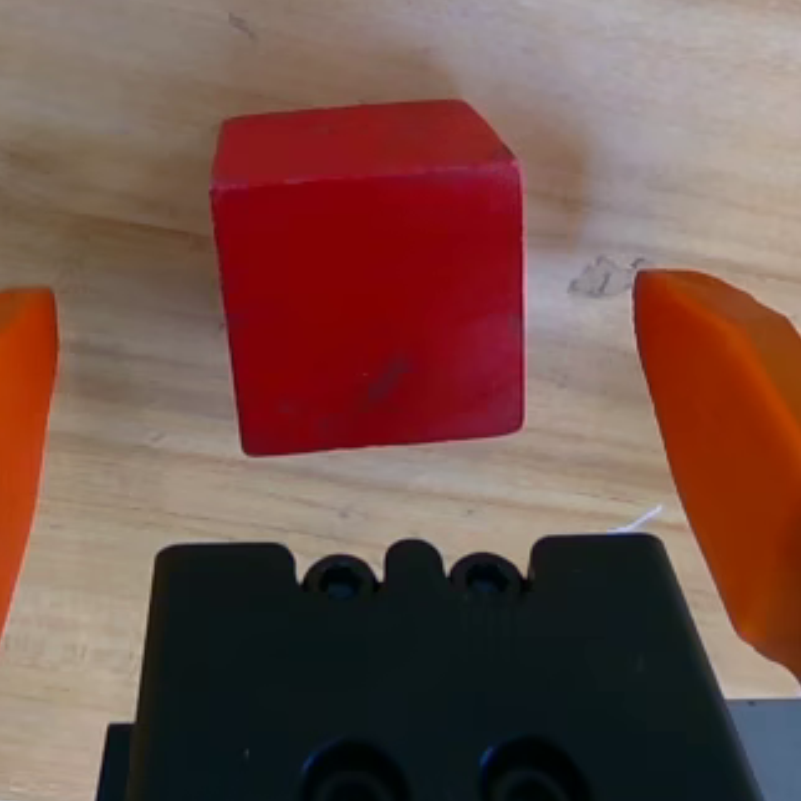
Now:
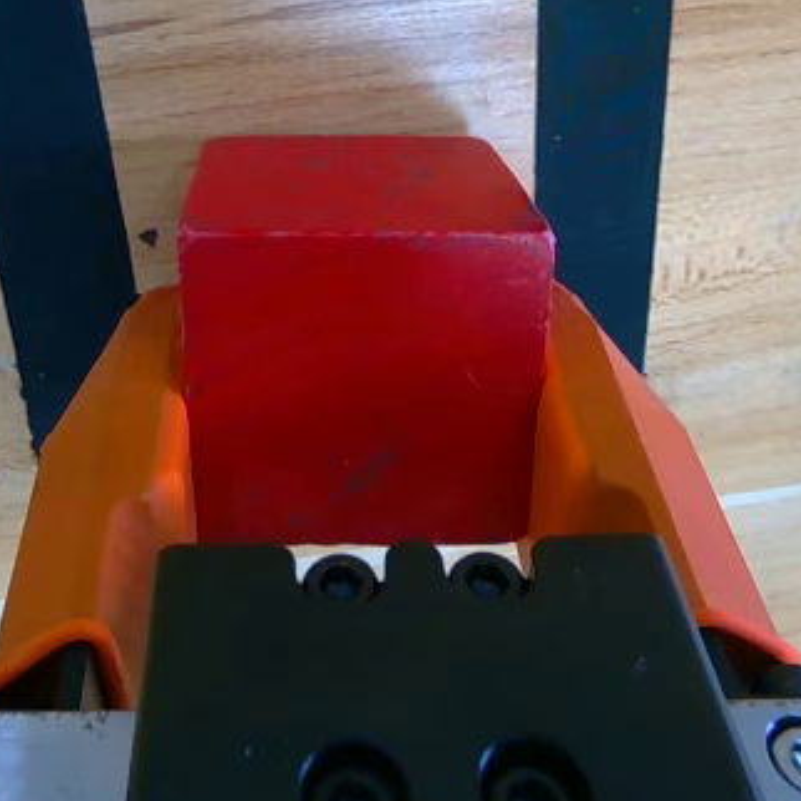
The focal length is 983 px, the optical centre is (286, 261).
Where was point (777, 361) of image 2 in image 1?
out of view
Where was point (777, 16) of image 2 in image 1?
out of view
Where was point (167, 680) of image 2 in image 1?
on the gripper
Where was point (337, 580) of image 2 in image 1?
on the gripper
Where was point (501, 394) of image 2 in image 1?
moved
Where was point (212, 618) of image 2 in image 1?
on the gripper
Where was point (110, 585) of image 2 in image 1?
on the gripper
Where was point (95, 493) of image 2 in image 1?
on the gripper
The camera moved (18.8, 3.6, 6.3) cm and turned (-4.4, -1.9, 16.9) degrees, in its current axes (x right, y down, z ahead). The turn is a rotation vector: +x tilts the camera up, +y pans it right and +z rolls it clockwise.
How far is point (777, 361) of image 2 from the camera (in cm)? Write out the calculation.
In image 1: out of view, so can't triangulate
Depth by eye ≈ 16.7 cm
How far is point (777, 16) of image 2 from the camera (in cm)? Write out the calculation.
In image 1: out of view, so can't triangulate
Depth by eye ≈ 14.1 cm
